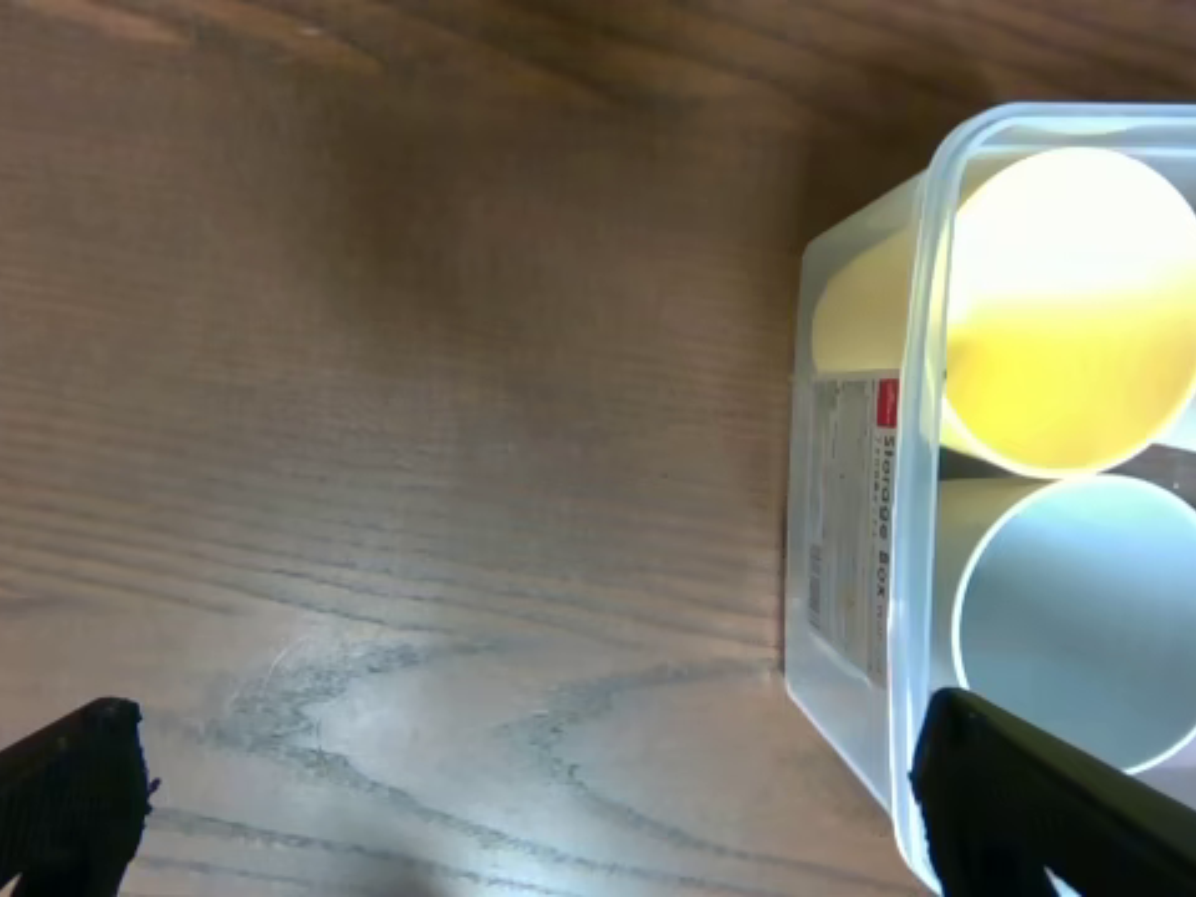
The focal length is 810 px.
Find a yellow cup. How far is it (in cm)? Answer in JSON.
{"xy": [1082, 287], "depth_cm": 21.8}
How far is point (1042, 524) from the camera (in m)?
0.250
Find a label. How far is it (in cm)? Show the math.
Pixel: (848, 437)
Edge pixels: (843, 657), (854, 381)
Apparent size = sqrt((854 - 843)^2 + (657 - 381)^2) = 276 px
Real size ≈ 7.7 cm
Depth = focal length * real size / apparent size = 810 * 7.7 / 276 = 22.6 cm
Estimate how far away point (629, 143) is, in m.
0.266
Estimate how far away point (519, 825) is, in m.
0.282
